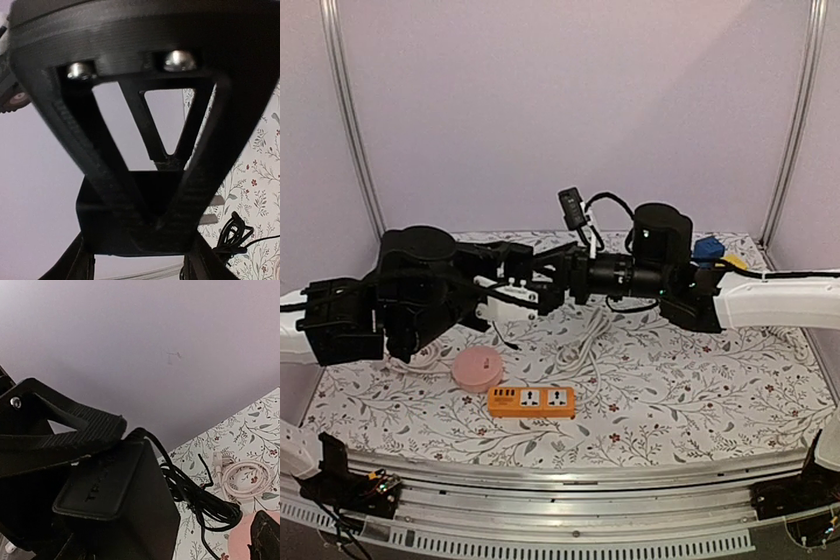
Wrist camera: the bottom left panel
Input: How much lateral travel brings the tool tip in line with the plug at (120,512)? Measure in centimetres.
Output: left 1.4 cm
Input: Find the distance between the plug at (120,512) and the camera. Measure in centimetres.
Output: 6.3 cm
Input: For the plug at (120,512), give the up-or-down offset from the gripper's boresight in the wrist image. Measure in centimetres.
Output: up 3.2 cm
